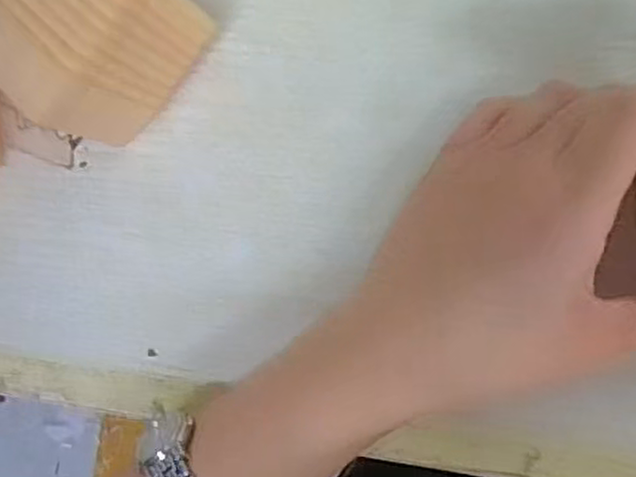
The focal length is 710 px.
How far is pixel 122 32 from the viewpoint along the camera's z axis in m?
0.258

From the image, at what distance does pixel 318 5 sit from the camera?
310mm

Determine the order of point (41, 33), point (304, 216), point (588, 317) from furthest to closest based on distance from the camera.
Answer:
1. point (304, 216)
2. point (41, 33)
3. point (588, 317)

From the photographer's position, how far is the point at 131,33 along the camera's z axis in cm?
26.1

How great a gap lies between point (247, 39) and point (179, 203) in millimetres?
73

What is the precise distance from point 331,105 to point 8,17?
0.120m

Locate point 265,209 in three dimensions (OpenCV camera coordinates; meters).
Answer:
(-0.021, -0.010, 0.297)

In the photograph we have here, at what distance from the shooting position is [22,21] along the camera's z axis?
0.838 ft

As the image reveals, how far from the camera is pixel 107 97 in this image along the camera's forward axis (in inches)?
10.98

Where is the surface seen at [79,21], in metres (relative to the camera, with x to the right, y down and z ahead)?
(-0.079, -0.069, 0.253)

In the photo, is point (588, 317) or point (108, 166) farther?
point (108, 166)

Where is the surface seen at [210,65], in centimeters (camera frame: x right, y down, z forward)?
(-4.4, -6.9, 31.4)

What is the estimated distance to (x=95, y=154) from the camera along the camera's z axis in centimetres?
31.4

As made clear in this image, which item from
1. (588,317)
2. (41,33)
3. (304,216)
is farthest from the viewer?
(304,216)

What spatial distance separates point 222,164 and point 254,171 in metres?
0.014

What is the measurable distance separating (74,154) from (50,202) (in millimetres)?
23

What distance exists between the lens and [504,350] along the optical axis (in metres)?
0.224

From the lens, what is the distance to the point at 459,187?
244 mm

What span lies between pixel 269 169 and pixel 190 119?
0.041 meters

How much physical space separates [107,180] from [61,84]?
0.204 feet

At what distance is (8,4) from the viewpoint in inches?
10.12
